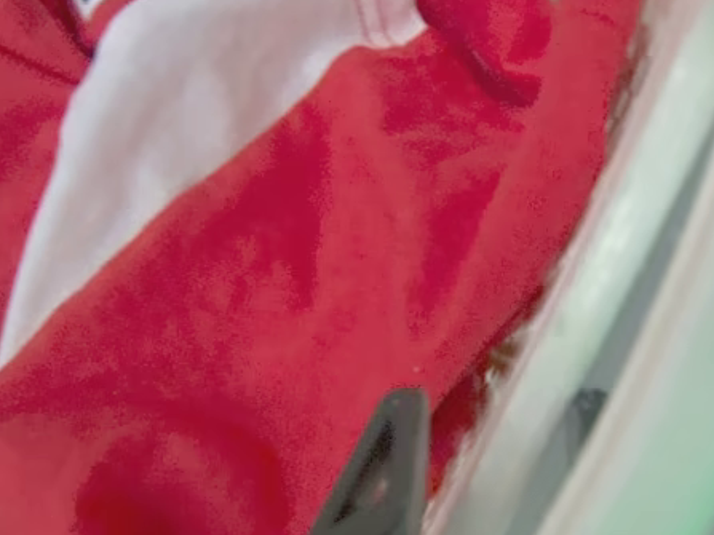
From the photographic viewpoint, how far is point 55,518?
0.145 metres

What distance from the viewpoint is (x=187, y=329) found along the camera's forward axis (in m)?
0.173

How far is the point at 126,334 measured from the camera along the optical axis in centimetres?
16.9

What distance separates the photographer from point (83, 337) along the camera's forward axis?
16.6 centimetres

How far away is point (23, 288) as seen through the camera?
0.174 m

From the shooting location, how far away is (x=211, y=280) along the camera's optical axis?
178 millimetres

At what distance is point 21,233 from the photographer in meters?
0.197

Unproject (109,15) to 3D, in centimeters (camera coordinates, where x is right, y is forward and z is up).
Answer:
(-5.7, 20.3, 5.9)

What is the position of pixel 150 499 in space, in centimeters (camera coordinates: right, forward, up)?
(-3.9, 15.3, -4.4)

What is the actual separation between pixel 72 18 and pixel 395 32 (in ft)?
0.257

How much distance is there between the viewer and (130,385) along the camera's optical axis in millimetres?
165

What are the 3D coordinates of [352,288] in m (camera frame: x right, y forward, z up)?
(-0.001, 0.172, -0.004)

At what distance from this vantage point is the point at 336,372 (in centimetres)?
16.4
